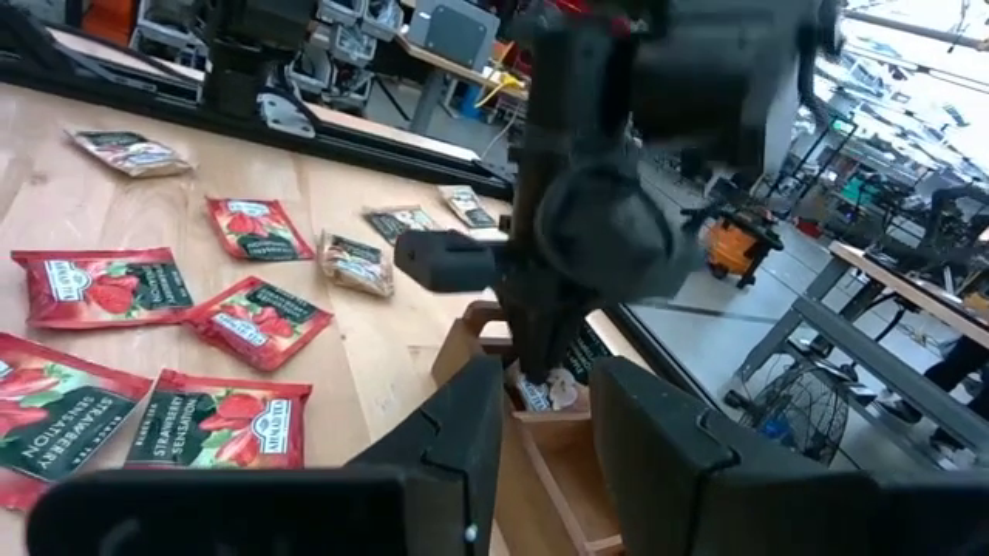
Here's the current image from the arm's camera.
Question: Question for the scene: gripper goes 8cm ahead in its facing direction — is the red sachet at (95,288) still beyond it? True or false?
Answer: true

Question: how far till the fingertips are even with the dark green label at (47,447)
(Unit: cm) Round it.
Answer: It's 7cm.

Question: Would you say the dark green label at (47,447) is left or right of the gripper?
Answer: I'd say left.

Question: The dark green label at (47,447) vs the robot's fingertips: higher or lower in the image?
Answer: In the image, the dark green label at (47,447) appears lower than the robot's fingertips.

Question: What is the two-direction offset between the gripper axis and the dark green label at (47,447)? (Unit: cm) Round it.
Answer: Move the gripper 19cm left and 8cm down.

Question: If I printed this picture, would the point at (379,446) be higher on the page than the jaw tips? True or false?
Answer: False.

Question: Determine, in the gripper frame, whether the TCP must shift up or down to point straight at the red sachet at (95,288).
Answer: The gripper should go down.

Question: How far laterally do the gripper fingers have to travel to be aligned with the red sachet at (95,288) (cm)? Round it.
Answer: Roughly 23cm left for the red sachet at (95,288).

